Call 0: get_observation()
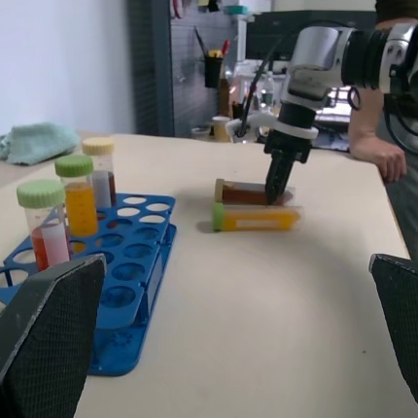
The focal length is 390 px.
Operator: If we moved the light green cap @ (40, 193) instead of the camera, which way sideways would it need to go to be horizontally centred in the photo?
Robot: right
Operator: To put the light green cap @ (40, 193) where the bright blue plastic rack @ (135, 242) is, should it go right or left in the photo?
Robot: right
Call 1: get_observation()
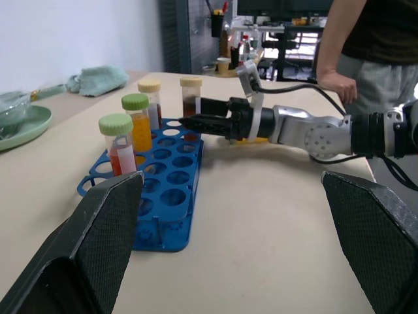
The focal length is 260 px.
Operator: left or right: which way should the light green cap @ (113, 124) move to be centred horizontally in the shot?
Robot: right
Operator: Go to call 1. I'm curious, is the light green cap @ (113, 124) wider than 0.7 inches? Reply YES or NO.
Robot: YES
